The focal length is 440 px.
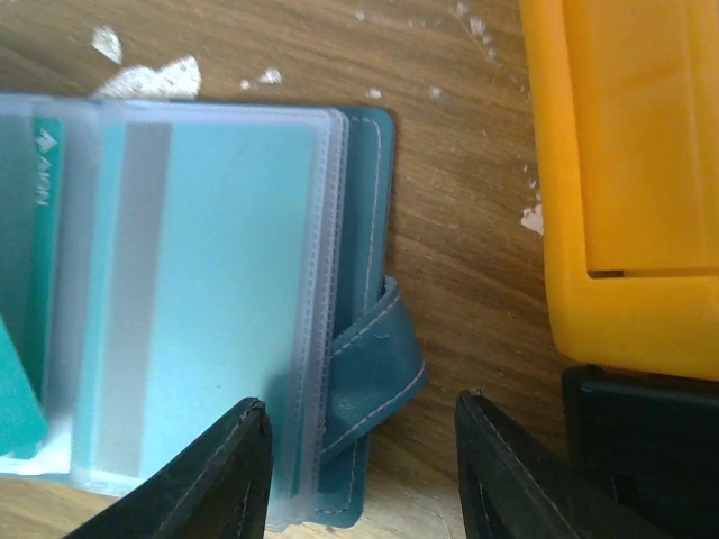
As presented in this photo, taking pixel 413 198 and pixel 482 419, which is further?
pixel 413 198

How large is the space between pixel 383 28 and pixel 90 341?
107 millimetres

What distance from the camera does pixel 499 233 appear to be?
10.9 cm

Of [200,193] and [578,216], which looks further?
[200,193]

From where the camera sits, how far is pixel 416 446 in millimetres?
111

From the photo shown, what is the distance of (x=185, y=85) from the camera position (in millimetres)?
117

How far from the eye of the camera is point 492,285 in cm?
10.9

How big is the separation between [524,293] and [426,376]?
32 millimetres

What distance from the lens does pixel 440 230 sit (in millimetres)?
110

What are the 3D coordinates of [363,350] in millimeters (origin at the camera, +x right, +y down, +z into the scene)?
(0, 18, 99)

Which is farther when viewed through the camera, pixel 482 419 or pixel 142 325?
pixel 142 325

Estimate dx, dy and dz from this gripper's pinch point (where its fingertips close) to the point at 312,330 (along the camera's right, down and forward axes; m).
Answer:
(-0.011, -0.020, 0.003)

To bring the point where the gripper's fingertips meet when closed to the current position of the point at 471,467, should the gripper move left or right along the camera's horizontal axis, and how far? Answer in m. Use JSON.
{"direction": "right", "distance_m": 0.022}

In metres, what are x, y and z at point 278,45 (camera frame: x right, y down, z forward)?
(-0.022, -0.059, 0.115)

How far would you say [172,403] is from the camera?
10.2 centimetres

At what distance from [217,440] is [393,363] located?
0.04 metres

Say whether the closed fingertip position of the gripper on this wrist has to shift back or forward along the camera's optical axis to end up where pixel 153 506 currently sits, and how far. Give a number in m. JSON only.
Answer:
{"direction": "back", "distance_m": 0.040}

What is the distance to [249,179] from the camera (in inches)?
3.99

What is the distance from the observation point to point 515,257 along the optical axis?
10.9 centimetres

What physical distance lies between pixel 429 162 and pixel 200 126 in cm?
5.6

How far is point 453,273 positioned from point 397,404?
0.115 feet

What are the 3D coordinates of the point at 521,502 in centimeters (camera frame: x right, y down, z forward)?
(2.3, 3.3, 6.2)

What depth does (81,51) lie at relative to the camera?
0.12 m

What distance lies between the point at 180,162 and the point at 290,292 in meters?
0.04

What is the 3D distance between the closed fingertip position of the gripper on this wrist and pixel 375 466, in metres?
0.02
